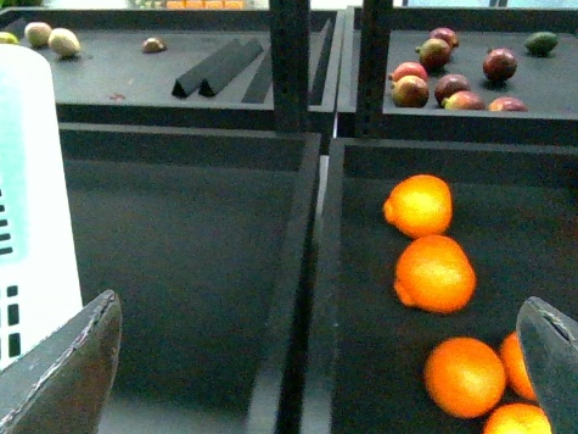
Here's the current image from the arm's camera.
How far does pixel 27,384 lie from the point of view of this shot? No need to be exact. 0.07 m
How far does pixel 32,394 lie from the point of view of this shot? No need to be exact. 0.07 m
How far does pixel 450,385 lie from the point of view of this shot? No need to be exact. 0.46 m
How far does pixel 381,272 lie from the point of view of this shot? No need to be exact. 0.65 m
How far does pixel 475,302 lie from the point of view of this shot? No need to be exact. 0.61 m
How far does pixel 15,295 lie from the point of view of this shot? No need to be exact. 0.39 m
